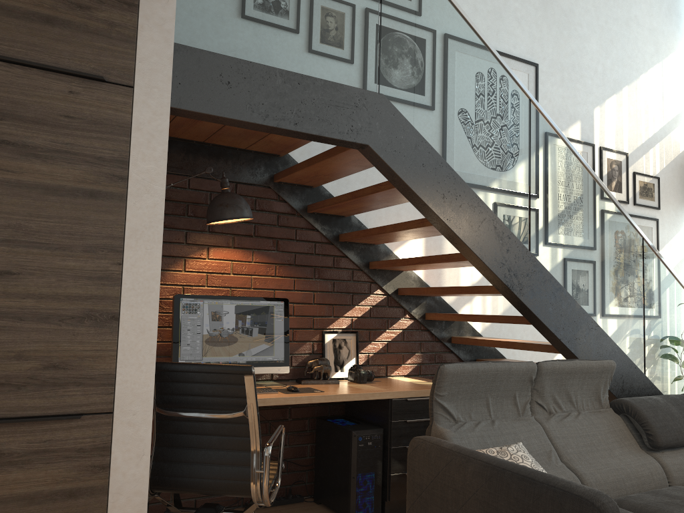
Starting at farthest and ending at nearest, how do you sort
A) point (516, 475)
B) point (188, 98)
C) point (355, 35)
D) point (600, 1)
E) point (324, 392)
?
1. point (600, 1)
2. point (324, 392)
3. point (355, 35)
4. point (188, 98)
5. point (516, 475)

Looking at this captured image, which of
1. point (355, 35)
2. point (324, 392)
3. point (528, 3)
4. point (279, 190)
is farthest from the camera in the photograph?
point (528, 3)

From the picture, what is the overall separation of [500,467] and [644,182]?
4.56 metres

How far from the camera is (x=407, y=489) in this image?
2.73 metres

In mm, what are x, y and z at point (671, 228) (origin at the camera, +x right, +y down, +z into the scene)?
(3365, -290, 6047)

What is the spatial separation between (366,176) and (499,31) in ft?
6.26

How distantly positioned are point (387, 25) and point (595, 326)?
83.4 inches

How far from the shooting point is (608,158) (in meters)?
5.59

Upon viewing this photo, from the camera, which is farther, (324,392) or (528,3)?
(528,3)

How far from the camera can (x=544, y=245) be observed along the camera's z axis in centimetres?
343

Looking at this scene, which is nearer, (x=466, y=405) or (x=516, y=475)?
(x=516, y=475)

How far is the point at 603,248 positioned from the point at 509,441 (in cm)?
151

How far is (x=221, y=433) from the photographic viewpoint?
2.46 m

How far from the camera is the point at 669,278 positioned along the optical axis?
4021mm

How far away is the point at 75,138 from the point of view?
202 centimetres

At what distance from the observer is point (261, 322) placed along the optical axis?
142 inches

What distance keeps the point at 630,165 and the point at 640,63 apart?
1085 millimetres

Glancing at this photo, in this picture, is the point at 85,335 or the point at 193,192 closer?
the point at 85,335

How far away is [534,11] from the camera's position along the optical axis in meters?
5.22

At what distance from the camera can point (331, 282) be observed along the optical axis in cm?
404

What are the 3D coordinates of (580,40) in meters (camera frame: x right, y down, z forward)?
(2.22, -2.01, 5.51)

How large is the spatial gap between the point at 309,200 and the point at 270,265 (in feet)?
1.72

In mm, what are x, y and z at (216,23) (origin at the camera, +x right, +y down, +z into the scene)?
(-535, -992, 2517)
